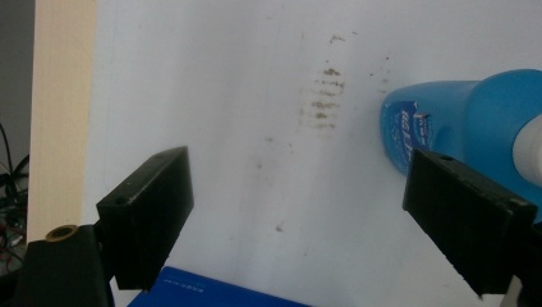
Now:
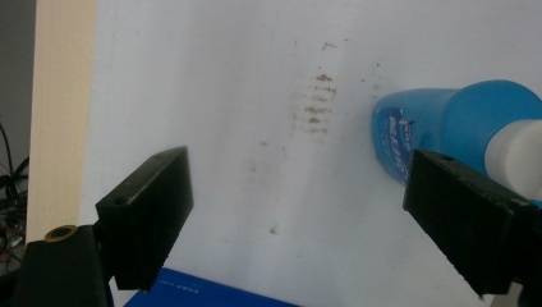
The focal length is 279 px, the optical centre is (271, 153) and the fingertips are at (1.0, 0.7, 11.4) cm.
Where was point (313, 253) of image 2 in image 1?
[320, 252]
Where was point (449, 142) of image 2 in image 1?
[471, 135]
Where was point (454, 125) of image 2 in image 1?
[477, 118]
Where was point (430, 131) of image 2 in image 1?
[449, 124]
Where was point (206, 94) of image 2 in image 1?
[209, 89]
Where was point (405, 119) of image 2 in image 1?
[420, 113]
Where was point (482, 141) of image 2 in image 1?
[510, 133]
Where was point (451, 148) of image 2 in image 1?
[474, 141]
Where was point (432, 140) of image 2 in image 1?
[452, 133]
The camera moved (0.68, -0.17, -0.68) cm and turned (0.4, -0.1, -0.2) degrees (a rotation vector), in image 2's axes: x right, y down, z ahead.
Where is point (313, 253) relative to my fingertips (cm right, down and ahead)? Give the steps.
In image 1: (320, 252)
Lens distortion: small
Corrected for the turn = (320, 252) rotated by (-0.4, 0.1, 0.2) degrees = (320, 254)
Shift in x = 320 - 313 = 7 px, too small to triangulate
Estimated depth ≈ 32.3 cm
Right of the camera ≈ 5.0 cm
Down from the camera ≈ 11.7 cm
Offset = (right, down, depth) - fingertips = (5.0, 11.7, 32.3) - (1.0, 0.7, 11.4) = (4.0, 11.0, 20.9) cm
Between the fingers? no
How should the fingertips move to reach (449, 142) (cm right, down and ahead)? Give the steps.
In image 1: (471, 135)
Lens distortion: small
Corrected for the turn = (471, 135) rotated by (-0.4, 0.1, 0.2) degrees = (472, 138)
Shift in x = 472 - 449 = 23 px
Pixels from centre = 472 - 271 = 201 px
Depth = (focal length × move right - pixels from centre × move ahead) / shift = (279 × 0.68 - 201 × (-0.68)) / 23 = (189.72 - (-136.68)) / 23 = 326.4 / 23 = 14.2 cm
Right of the camera = (x - centre x) × depth / focal length = (449 - 271) × 14.2 / 279 = 9.1 cm
Down from the camera = (y - centre y) × depth / focal length = (142 - 153) × 14.2 / 279 = -0.6 cm
Offset = (right, down, depth) - fingertips = (9.1, -0.6, 14.2) - (1.0, 0.7, 11.4) = (8.1, -1.3, 2.8) cm
Between the fingers? no
